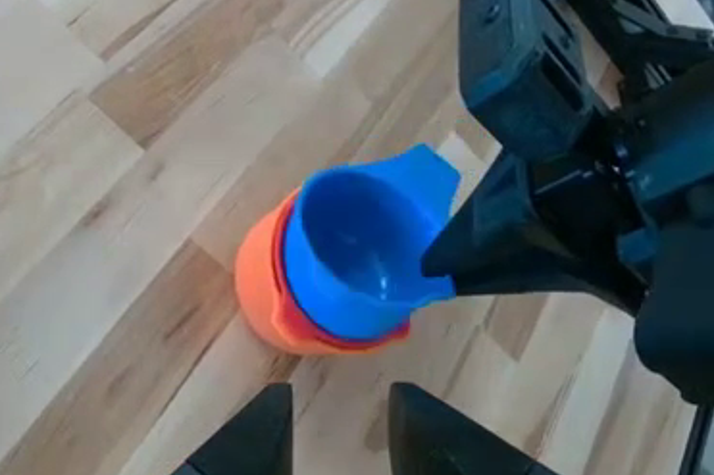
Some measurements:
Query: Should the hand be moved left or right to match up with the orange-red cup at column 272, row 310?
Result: Left.
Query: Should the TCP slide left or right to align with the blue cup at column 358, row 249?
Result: Right.
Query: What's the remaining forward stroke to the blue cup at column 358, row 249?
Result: 194 mm.
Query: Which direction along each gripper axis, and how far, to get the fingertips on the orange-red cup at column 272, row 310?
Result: Left 19 mm, down 45 mm, forward 172 mm.
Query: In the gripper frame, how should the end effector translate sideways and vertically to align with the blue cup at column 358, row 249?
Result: Right 22 mm, down 21 mm.
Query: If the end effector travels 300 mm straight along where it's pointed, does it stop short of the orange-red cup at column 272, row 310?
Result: No.
